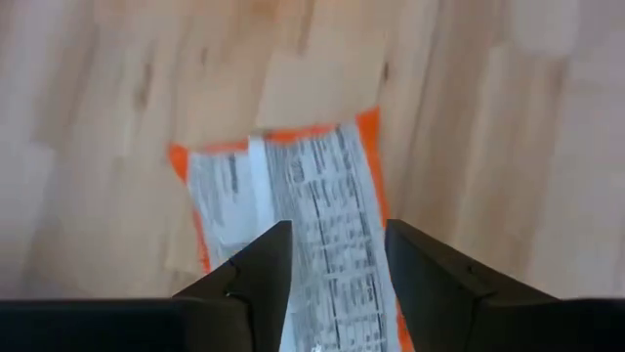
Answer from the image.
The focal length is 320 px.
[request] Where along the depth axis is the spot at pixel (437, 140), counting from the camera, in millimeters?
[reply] 190 millimeters.
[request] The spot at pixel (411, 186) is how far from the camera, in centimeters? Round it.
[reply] 19 centimeters.
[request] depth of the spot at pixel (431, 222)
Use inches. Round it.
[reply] 7 inches.
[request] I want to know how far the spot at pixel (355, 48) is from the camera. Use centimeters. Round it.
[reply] 20 centimeters.
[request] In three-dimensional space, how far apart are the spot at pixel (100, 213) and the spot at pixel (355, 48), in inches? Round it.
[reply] 8 inches.
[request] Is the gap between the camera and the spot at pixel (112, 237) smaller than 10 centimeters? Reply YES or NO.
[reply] NO.
